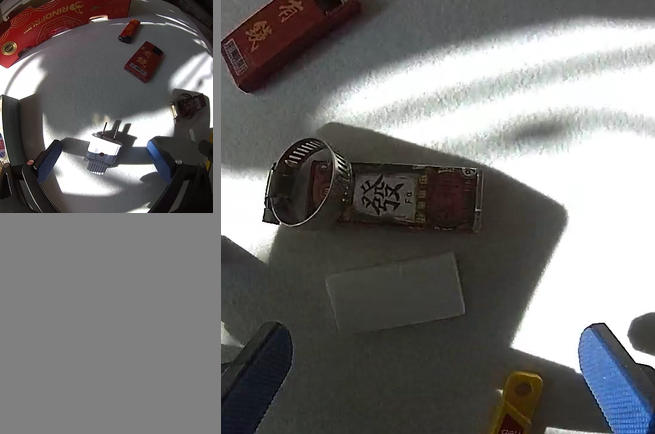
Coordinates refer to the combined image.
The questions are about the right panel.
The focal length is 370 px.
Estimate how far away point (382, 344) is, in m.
0.15
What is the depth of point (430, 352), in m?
0.14
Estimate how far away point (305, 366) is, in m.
0.15
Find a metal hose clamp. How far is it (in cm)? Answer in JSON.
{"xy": [309, 184], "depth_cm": 13.9}
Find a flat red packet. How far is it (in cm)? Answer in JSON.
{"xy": [416, 199], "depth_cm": 13.5}
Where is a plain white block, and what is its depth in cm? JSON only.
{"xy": [398, 291], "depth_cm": 13.6}
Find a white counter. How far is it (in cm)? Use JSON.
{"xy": [610, 112], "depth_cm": 14.4}
